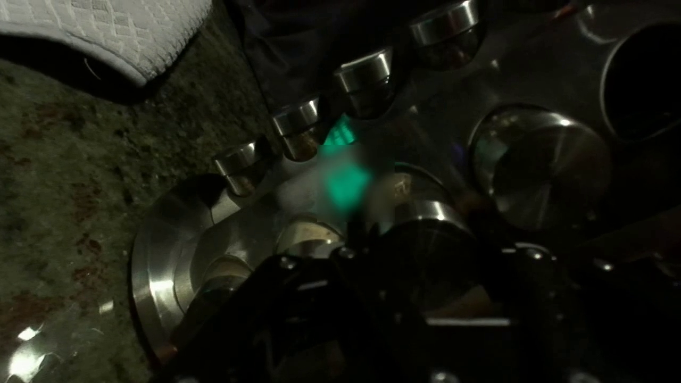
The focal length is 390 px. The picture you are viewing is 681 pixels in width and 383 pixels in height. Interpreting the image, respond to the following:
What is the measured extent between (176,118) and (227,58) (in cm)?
16.7

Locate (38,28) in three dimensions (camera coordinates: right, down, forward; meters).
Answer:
(-0.195, -0.105, 0.249)

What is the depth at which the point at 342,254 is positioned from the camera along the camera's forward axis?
0.12 meters

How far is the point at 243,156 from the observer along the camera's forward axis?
0.28 metres

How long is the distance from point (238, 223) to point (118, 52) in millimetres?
159

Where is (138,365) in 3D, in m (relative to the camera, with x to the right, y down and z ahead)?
(-0.120, 0.101, 0.228)

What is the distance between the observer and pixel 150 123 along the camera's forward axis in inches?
12.93

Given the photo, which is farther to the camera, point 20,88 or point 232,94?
point 232,94

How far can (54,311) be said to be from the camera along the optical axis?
20.5 cm

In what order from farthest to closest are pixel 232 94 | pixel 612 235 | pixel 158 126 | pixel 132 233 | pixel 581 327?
pixel 232 94 > pixel 158 126 > pixel 132 233 > pixel 612 235 > pixel 581 327

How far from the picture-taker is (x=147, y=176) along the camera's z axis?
0.30 metres

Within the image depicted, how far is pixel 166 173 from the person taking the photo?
316 mm

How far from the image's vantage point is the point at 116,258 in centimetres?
24.7

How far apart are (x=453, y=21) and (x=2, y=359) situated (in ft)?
0.93

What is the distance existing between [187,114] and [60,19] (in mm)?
123

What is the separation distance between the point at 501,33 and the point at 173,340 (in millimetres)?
260

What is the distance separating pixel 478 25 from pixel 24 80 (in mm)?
287

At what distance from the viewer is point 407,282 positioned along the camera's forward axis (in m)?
0.15

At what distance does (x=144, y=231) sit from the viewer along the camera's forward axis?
10.10 inches

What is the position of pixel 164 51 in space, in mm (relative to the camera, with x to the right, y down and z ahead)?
(-153, -120, 332)

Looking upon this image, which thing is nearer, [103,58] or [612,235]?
[612,235]

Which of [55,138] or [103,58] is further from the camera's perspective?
[103,58]

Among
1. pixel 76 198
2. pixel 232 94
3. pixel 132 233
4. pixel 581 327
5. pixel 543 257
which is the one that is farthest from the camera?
pixel 232 94
